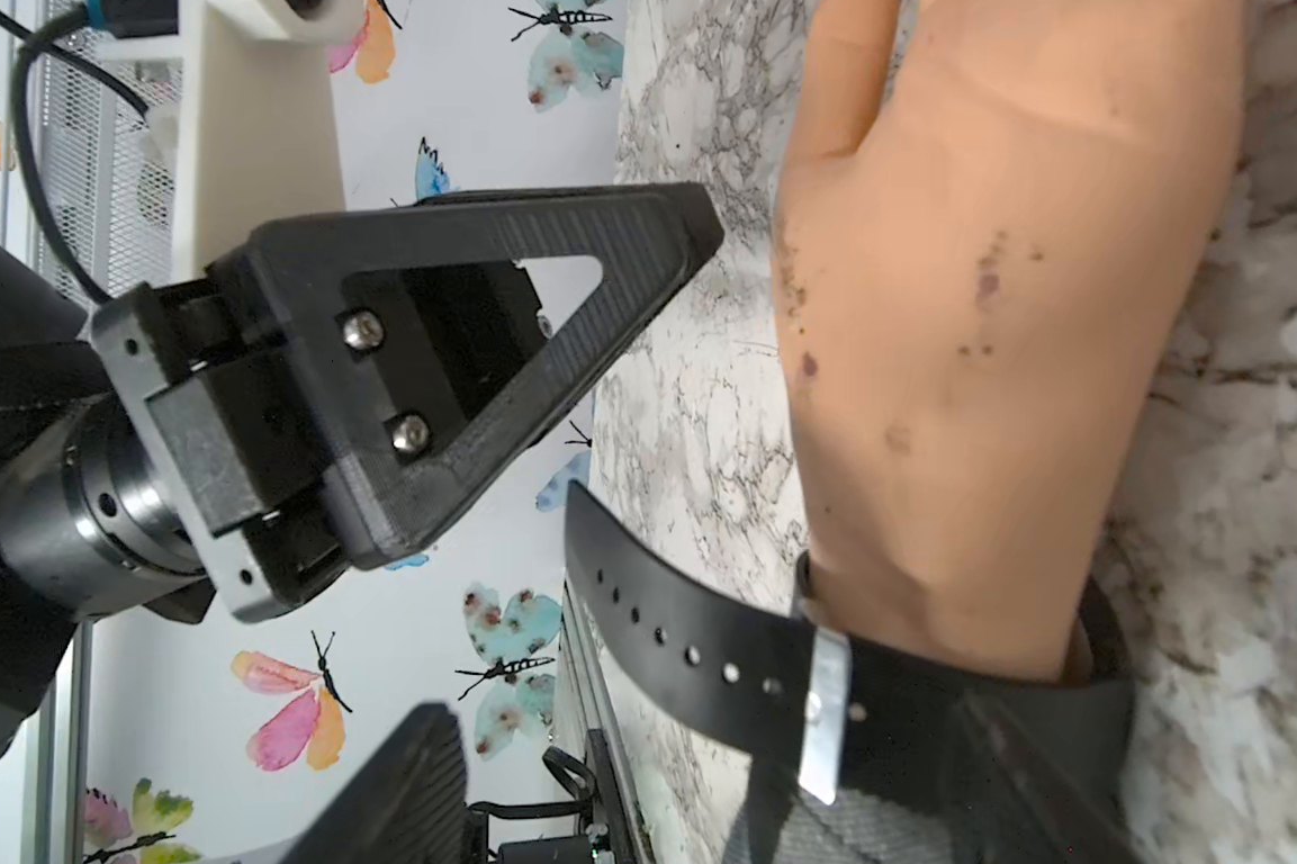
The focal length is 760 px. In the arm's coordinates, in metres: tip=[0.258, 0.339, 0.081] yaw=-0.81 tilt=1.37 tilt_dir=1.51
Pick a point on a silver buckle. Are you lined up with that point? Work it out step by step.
Silver buckle: pixel (822, 705)
Where the gripper would land, going straight down: (908, 740)
Gap right in the picture: about -0.006 m
Gap up in the picture: about 0.004 m
Picture right, in the arm's axes = (cos(yaw), sin(yaw)) = (cos(-0.81), sin(-0.81)) = (0.689, -0.724)
Picture up, in the arm's axes = (-sin(yaw), cos(yaw)) = (0.724, 0.689)
Move = gap right * picture right + gap up * picture up = -0.006 * (0.689, -0.724) + 0.004 * (0.724, 0.689) = (-0.001, 0.007) m
Goal = tip + move = (0.258, 0.339) + (-0.001, 0.007) = (0.257, 0.346) m
Distance to move = sqrt((-0.001)^2 + 0.007^2) = 0.007 m
Lined up (within 0.02 m)? 0.007 < 0.02, so yes
